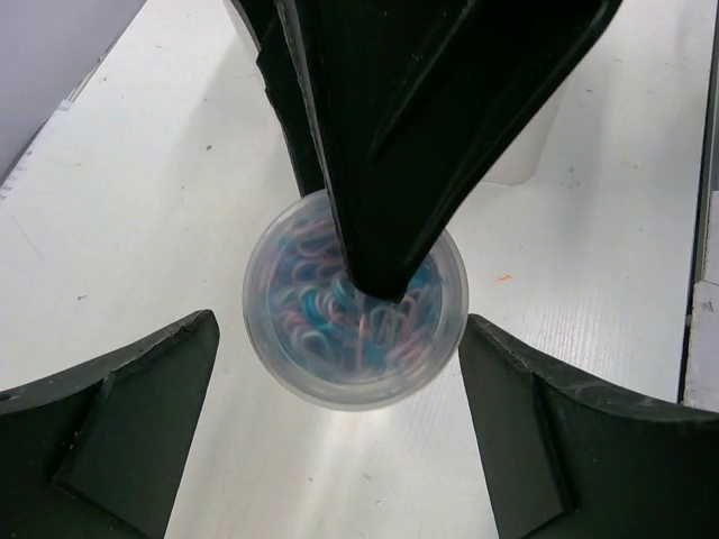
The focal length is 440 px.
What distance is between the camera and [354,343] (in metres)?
0.114

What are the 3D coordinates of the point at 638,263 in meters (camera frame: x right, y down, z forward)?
(0.244, -0.009, 0.371)

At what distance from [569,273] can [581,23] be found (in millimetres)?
329

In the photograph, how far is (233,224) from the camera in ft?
1.465

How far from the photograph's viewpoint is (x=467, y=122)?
0.096 metres

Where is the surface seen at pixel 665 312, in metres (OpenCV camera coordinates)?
(0.254, 0.032, 0.352)

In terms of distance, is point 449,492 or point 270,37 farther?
point 449,492

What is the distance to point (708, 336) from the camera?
340 millimetres

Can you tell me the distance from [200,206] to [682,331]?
45.1 cm

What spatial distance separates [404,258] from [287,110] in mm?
76

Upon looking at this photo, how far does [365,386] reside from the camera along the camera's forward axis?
0.115 metres

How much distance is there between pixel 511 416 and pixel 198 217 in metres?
0.416

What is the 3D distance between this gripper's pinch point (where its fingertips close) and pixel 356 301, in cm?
3.6

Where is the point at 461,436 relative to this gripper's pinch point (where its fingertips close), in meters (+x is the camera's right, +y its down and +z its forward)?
(0.090, 0.109, 0.190)

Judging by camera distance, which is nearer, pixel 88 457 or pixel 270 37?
pixel 88 457

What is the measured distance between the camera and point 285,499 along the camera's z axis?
340mm

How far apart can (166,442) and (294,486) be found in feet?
0.854

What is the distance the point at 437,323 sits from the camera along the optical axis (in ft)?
0.403

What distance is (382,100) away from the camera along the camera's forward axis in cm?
9.2

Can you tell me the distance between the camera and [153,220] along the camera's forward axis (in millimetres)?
463

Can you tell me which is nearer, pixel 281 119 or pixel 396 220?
pixel 396 220

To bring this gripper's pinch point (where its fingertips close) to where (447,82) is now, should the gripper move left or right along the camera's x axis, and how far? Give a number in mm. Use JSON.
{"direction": "right", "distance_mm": 26}

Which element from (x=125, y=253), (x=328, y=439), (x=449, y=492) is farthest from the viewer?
(x=125, y=253)

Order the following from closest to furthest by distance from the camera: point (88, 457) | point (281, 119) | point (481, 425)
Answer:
1. point (88, 457)
2. point (481, 425)
3. point (281, 119)

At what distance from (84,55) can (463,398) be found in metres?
0.649

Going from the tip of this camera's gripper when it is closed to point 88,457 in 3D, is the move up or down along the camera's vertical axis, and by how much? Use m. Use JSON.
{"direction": "down", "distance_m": 0.017}

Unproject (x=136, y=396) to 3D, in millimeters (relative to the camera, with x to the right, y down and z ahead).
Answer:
(-48, 27, 97)
